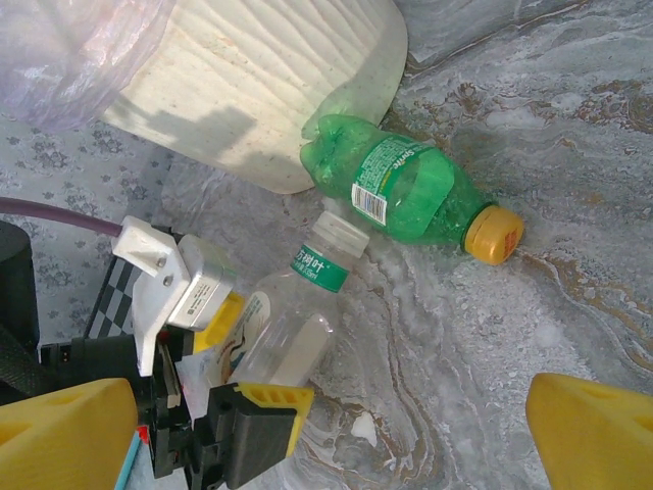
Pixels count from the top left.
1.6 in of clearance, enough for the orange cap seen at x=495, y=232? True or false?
True
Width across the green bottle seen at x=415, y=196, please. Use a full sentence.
To grasp the green bottle seen at x=415, y=196, the gripper must open about 2.2 in.
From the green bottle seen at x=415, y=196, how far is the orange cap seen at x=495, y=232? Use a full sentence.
The segment joining the green bottle seen at x=415, y=196 and the orange cap seen at x=495, y=232 has a length of 1.9 in.
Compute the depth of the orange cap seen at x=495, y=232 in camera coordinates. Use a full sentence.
The orange cap seen at x=495, y=232 sits 8.0 in from the camera.
